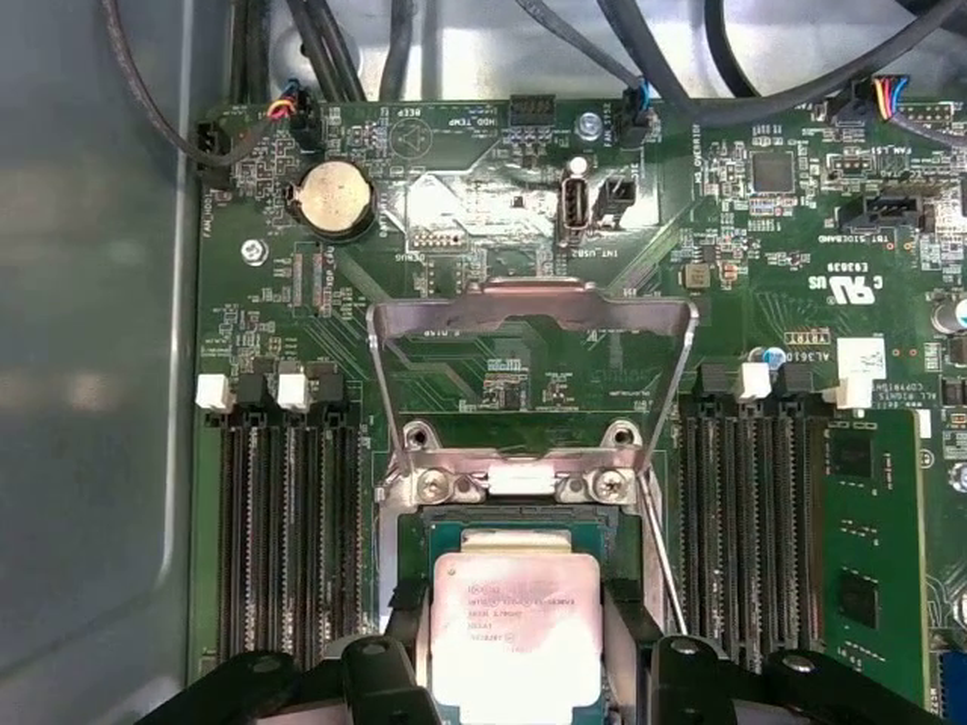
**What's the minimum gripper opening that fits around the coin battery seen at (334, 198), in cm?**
About 2.1 centimetres.

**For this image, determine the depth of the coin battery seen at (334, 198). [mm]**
That's 163 millimetres.

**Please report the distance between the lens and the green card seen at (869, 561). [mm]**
Around 138 millimetres.

